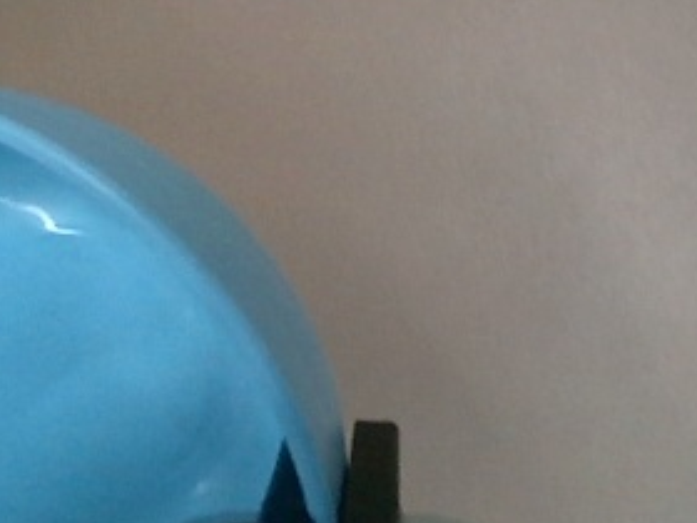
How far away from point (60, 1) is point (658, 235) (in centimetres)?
27.0

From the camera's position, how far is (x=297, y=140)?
0.40 m

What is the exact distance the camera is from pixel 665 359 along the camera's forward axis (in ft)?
1.48

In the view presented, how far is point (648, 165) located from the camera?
0.41 m

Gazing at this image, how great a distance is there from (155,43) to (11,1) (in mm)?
58

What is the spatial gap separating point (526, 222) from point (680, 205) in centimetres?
6.8

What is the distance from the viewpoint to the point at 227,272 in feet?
0.43

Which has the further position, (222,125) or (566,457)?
(566,457)

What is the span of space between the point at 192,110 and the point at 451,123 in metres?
0.11

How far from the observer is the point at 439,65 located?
388 mm

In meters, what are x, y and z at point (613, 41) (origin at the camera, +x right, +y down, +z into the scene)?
(0.108, -0.090, 0.381)

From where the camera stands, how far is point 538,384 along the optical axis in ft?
1.50

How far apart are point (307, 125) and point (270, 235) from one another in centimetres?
5.3

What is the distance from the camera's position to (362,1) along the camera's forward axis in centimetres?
37.6

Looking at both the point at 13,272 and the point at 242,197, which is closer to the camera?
the point at 13,272

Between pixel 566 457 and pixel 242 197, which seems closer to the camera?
pixel 242 197

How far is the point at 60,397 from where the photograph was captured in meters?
0.20

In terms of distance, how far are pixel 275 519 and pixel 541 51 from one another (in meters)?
0.29

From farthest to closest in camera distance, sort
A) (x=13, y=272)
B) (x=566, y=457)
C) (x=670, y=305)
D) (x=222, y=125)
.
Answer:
(x=566, y=457), (x=670, y=305), (x=222, y=125), (x=13, y=272)

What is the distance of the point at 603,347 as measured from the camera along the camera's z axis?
17.62 inches

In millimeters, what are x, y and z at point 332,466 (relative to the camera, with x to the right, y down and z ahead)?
(-2, 29, 141)

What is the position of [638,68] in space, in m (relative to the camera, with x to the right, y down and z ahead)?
(0.120, -0.080, 0.386)

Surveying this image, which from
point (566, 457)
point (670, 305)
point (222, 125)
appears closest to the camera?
point (222, 125)
